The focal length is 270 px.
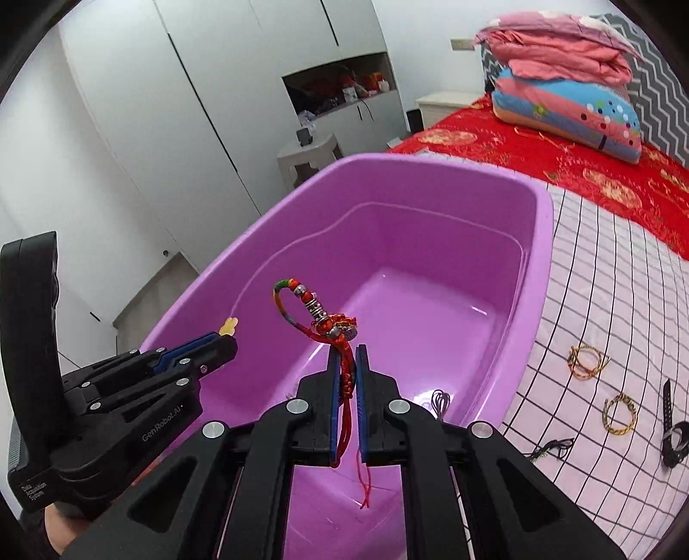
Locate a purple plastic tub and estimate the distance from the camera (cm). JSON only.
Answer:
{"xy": [429, 173], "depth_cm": 25.3}

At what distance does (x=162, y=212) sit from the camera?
1.119m

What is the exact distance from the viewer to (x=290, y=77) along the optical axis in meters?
1.411

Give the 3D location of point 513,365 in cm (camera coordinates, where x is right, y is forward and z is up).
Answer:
(7.8, 10.3, -3.4)

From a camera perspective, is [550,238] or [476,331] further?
[476,331]

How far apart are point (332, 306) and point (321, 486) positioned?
0.236 meters

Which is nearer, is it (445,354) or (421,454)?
(421,454)

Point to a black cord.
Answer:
(556, 445)

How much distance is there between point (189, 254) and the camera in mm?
1346

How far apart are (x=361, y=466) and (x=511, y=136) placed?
3.319 feet

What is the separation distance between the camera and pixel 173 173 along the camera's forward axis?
1059 millimetres

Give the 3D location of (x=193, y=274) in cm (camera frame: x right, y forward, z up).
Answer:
(-102.3, 156.9, 13.3)

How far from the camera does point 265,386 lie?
1.029 feet

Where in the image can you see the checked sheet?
(602, 302)

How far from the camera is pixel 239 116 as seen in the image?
1132mm

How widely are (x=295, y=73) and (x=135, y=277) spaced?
6.087 ft

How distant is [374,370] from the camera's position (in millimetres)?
318

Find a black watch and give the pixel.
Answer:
[671,427]

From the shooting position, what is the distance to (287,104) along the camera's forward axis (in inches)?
50.07

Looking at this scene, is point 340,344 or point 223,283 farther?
point 223,283

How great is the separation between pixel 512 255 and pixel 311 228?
0.227m
